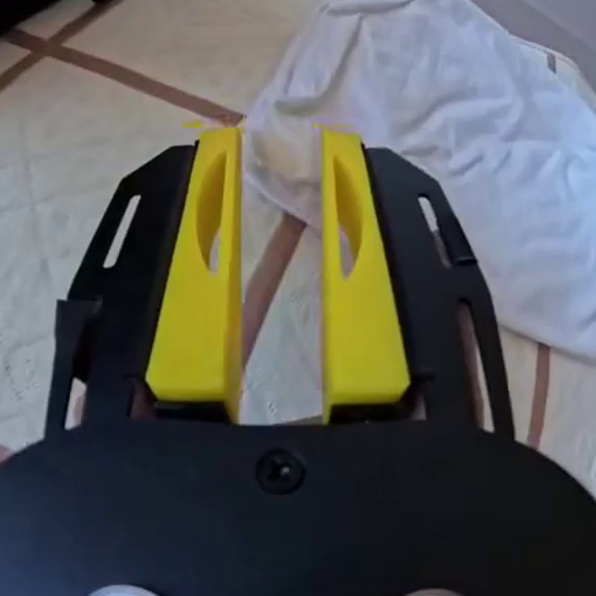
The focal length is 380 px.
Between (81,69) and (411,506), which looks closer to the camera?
(411,506)

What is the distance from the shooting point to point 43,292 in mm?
151

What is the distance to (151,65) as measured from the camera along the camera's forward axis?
0.188 metres

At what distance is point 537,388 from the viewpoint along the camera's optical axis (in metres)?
0.218

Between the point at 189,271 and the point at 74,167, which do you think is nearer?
the point at 189,271

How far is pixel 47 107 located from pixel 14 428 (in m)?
0.161

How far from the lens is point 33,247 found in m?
0.152

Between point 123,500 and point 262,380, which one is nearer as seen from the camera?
point 123,500

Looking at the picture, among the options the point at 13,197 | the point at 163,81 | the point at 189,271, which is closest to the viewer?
the point at 189,271

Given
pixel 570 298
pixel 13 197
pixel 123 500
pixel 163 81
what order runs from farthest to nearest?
pixel 570 298
pixel 163 81
pixel 13 197
pixel 123 500

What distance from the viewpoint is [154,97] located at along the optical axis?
0.185 metres

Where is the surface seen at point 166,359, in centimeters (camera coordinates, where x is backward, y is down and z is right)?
(-6.8, 1.2, -2.3)

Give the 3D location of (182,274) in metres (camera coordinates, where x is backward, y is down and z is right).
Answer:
(-0.077, -0.004, -0.024)

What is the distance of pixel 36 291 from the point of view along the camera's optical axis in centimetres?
15.0

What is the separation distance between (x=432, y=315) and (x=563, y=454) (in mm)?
229

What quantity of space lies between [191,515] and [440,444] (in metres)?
0.036

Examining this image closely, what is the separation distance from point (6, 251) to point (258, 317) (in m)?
0.122

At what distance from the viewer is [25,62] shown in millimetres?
162

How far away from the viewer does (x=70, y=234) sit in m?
0.159

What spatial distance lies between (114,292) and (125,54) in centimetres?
19.1

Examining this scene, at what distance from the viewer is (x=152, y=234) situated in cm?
8.2

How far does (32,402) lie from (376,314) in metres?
0.149

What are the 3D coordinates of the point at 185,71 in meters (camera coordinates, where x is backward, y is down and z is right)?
(-0.195, -0.131, -0.069)
